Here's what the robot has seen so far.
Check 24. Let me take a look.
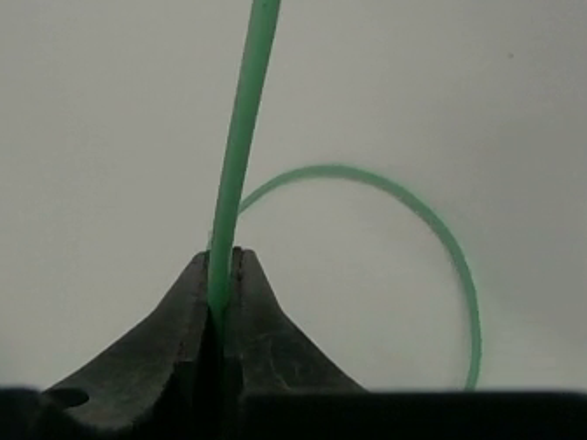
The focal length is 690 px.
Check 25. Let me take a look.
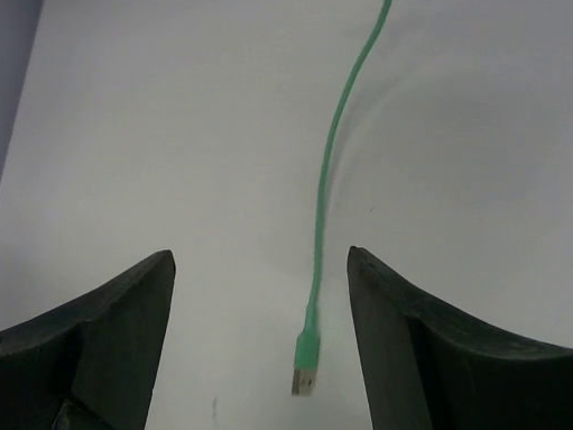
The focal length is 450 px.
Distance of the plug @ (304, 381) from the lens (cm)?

23

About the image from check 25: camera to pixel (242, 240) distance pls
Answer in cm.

27

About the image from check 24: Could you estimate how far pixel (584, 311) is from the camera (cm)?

24

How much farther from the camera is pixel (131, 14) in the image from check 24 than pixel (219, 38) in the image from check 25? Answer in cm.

6

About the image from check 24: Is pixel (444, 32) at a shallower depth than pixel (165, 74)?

Yes.

